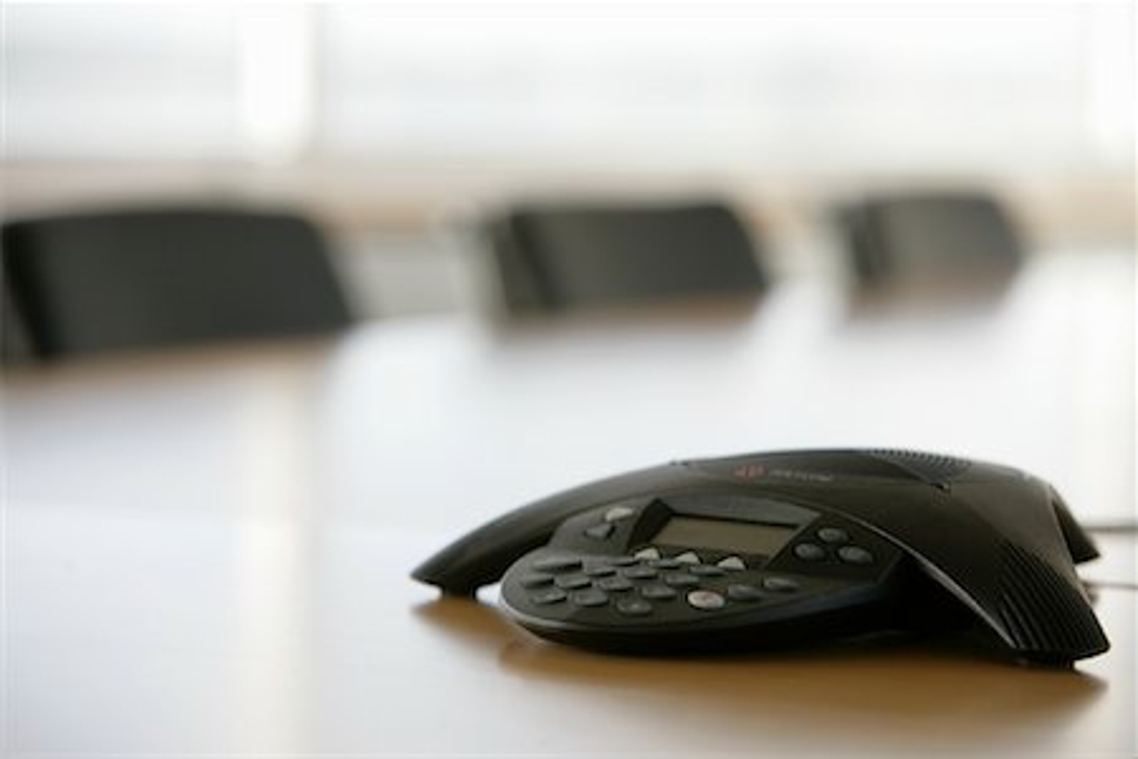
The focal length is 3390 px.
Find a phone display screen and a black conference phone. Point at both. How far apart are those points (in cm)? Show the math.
Phone display screen: pixel (724, 535), depth ≈ 179.0 cm
Black conference phone: pixel (790, 557), depth ≈ 174.9 cm
Gap across the image ≈ 3.3 cm
Depth gap = 179.0 − 174.9 = 4.1 cm
Distance = √(gap across the image² + depth gap²) = √(3.3² + 4.1²) = 5.3 cm
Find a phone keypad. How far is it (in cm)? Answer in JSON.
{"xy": [651, 585], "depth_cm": 173.3}
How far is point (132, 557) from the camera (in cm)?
198.3
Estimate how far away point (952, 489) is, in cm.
178.6
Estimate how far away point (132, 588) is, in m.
1.894
